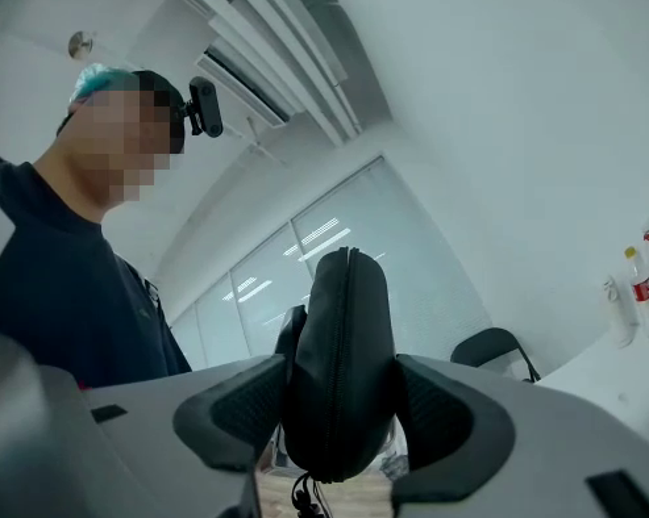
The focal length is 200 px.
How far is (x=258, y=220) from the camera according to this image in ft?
7.785

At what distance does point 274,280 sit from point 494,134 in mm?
2083

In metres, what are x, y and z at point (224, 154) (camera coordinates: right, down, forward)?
(-1.289, -1.324, 2.248)

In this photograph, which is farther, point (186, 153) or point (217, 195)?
point (217, 195)

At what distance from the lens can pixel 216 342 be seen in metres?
2.496

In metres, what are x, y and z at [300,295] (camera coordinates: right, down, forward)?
(-0.230, 0.348, 1.896)

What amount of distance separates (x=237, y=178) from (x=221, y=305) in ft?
6.098

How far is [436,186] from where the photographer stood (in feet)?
4.481

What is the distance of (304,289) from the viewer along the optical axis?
74.03 inches

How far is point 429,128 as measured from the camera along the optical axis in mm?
1055

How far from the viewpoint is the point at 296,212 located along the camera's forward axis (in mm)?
2075

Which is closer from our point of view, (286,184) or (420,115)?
(420,115)

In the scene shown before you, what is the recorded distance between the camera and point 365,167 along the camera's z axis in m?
1.756

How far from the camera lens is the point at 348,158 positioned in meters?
1.860

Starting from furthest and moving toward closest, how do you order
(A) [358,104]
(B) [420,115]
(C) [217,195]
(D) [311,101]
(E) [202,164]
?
(C) [217,195] → (E) [202,164] → (A) [358,104] → (D) [311,101] → (B) [420,115]

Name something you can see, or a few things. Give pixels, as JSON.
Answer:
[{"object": "pull cord", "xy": [311, 517]}]

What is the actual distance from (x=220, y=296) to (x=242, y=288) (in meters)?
0.505

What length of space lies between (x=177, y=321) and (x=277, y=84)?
3971 millimetres
